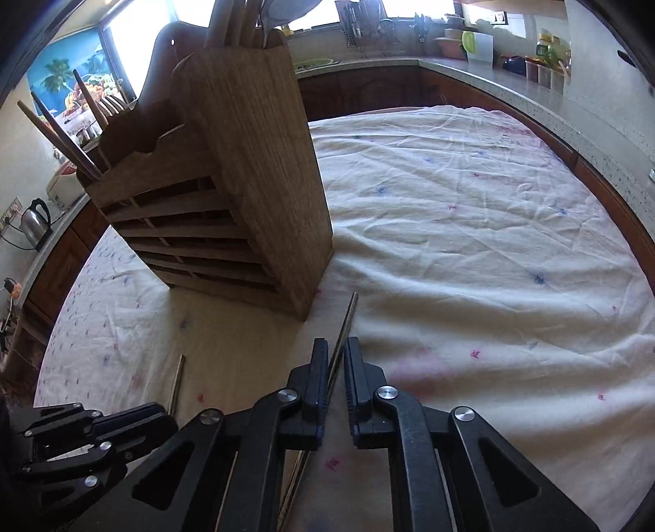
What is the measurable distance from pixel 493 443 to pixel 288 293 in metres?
0.108

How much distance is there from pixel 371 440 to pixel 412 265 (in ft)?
0.355

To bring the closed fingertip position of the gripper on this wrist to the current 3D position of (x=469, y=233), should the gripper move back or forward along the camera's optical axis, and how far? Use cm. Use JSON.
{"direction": "forward", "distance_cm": 2.7}

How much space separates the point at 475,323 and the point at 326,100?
1148mm

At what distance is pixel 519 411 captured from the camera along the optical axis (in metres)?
0.084

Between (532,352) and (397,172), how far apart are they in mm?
187

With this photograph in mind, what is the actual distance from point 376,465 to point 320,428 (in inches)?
1.80

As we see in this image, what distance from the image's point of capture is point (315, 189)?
13.0 centimetres

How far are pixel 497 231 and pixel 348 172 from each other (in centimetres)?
14.7

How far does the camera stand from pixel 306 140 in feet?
0.361

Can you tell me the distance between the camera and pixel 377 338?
0.417 ft

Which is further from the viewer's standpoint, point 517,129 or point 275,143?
point 517,129

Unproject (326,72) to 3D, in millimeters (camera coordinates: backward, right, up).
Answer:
(-799, -25, 882)

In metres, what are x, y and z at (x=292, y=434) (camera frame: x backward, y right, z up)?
(-0.066, -0.012, -0.047)

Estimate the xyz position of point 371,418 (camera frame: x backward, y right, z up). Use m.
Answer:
(-0.073, 0.013, -0.045)

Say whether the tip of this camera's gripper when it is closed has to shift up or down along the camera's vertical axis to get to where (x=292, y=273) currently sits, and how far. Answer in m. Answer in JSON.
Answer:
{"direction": "up", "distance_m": 0.040}

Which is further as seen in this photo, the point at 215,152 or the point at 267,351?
the point at 267,351

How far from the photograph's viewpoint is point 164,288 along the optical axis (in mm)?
188

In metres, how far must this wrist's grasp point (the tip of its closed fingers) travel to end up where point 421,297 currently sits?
0.056

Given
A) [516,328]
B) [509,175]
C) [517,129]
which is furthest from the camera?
[517,129]

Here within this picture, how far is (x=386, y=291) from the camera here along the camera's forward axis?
14.3 centimetres

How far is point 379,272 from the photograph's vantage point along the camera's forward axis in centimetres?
15.1

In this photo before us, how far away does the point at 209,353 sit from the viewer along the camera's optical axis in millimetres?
141

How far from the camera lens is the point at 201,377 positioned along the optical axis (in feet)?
0.431

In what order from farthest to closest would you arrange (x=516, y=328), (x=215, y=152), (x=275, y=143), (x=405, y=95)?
(x=405, y=95), (x=516, y=328), (x=275, y=143), (x=215, y=152)

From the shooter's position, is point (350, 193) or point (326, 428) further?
point (350, 193)

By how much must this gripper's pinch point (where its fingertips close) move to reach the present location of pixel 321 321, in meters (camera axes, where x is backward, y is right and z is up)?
(-0.011, -0.007, 0.014)
